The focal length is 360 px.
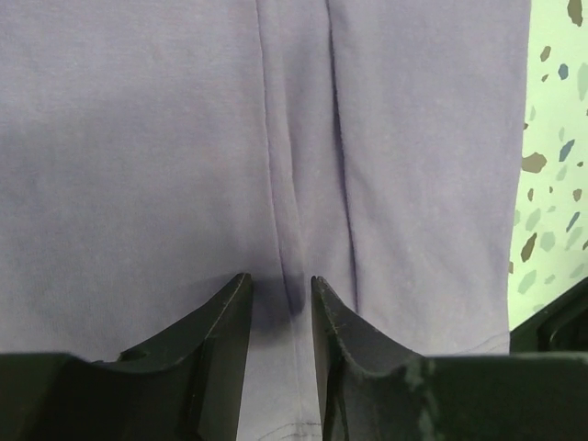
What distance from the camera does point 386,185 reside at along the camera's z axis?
16.6cm

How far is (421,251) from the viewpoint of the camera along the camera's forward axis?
187 mm

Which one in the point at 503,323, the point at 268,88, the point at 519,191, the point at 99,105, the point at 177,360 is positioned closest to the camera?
the point at 177,360

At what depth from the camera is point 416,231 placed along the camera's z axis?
182 mm

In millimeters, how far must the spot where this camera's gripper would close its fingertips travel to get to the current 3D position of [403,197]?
73

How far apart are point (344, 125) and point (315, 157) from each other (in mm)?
18

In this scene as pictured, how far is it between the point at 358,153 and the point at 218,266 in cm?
7.6

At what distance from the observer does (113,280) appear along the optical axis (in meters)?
0.13

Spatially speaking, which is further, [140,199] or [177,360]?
[140,199]

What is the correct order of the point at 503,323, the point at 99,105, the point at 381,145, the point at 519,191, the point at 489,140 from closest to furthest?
1. the point at 99,105
2. the point at 381,145
3. the point at 489,140
4. the point at 519,191
5. the point at 503,323

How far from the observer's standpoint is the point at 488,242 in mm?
213

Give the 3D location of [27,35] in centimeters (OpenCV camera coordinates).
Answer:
(-7.6, -5.2, 9.8)

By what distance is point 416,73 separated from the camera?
0.16m

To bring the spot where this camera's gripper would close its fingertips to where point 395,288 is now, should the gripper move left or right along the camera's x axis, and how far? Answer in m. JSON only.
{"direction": "right", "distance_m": 0.058}

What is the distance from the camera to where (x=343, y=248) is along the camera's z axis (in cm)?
16.7

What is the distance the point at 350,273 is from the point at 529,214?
135 millimetres

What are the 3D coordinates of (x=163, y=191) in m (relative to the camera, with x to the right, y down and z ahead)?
(-0.048, -0.011, 0.126)

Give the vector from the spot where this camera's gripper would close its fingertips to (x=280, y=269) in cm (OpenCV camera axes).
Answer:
(0.0, -0.4, 0.7)

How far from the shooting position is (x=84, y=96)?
10.8cm

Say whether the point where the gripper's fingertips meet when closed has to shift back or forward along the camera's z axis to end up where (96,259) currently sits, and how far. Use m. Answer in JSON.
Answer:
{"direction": "back", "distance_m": 0.025}

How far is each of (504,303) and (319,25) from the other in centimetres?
21.0

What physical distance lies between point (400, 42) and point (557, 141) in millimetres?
134

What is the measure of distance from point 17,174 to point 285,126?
8.9cm

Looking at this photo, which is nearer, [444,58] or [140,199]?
[140,199]

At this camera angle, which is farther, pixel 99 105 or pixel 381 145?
pixel 381 145

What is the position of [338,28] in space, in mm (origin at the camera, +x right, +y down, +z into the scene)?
(15, -74, 135)

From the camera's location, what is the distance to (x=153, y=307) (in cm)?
13.7
